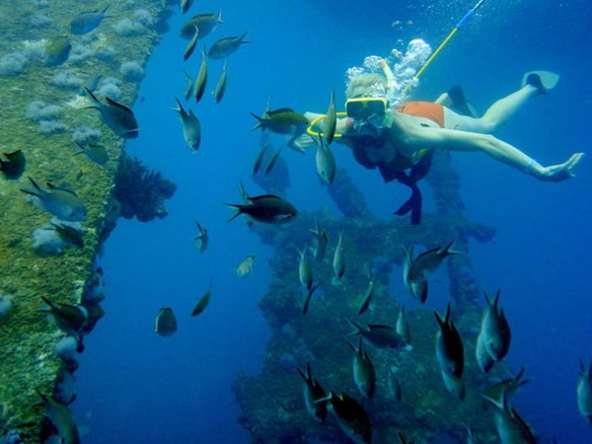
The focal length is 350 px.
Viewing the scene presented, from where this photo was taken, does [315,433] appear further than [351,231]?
No

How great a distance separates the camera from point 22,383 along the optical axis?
335cm

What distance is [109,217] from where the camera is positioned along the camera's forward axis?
21.7ft

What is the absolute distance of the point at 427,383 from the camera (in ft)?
33.0

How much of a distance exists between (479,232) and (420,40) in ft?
88.2

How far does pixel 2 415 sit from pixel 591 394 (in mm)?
5211

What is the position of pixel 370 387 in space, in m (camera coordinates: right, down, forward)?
(0.60, 1.34, 2.87)

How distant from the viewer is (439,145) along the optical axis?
594 cm

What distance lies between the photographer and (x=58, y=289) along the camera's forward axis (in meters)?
4.26

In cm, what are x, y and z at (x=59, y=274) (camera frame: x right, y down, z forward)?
(-297, 66, 443)

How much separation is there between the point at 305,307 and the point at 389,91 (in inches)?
214

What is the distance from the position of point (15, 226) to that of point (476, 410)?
37.4ft

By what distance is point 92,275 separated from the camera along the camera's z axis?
489cm

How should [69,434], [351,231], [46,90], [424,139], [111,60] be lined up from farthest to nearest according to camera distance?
[351,231], [111,60], [46,90], [424,139], [69,434]

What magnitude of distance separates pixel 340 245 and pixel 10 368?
11.4ft

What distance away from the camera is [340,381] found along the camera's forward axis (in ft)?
31.6

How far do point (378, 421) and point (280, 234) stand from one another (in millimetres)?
9476

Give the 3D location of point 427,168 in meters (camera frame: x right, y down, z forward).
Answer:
(2.62, -1.07, 7.06)

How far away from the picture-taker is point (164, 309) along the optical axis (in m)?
4.06

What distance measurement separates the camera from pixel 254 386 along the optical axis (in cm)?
1153

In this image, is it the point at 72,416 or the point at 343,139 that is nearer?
the point at 72,416

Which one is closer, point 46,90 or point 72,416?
point 72,416

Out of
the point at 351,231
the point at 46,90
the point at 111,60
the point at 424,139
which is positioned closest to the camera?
the point at 424,139
